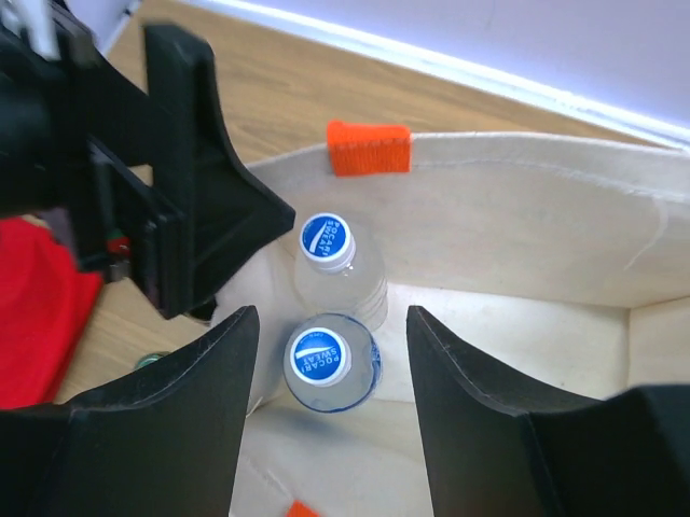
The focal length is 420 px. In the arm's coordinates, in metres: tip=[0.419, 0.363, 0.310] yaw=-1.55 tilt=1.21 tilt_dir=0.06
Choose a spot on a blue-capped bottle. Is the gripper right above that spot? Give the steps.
Blue-capped bottle: pixel (331, 366)
Going straight down, the gripper lands at: (352, 346)
Gap right in the picture ≈ -0.010 m
Gap up in the picture ≈ -0.010 m
Picture right, in the arm's axes = (cos(yaw), sin(yaw)) = (cos(-1.55), sin(-1.55)) = (0.021, -1.000)
Picture up, in the arm's axes = (-sin(yaw), cos(yaw)) = (1.000, 0.021)
Move = gap right × picture right + gap up × picture up = -0.010 × (0.021, -1.000) + (-0.010) × (1.000, 0.021) = (-0.010, 0.010) m
Target = tip + move = (0.419, 0.363) + (-0.010, 0.010) = (0.409, 0.373) m
Length of the move = √((-0.010)² + 0.010²) = 0.014 m
Lined up (within 0.02 m)? 0.014 < 0.02, so yes
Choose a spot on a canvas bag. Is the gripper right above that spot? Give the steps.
Canvas bag: pixel (539, 215)
Going straight down, the gripper lands at: (352, 346)
Gap right in the picture ≈ 0.113 m
Gap up in the picture ≈ 0.080 m
Picture right, in the arm's axes = (cos(yaw), sin(yaw)) = (cos(-1.55), sin(-1.55)) = (0.021, -1.000)
Picture up, in the arm's axes = (-sin(yaw), cos(yaw)) = (1.000, 0.021)
Move = gap right × picture right + gap up × picture up = 0.113 × (0.021, -1.000) + 0.080 × (1.000, 0.021) = (0.082, -0.111) m
Target = tip + move = (0.419, 0.363) + (0.082, -0.111) = (0.501, 0.252) m
Length of the move = √(0.082² + (-0.111)²) = 0.138 m
Lined up (within 0.02 m)? 0.138 ≥ 0.02, so no
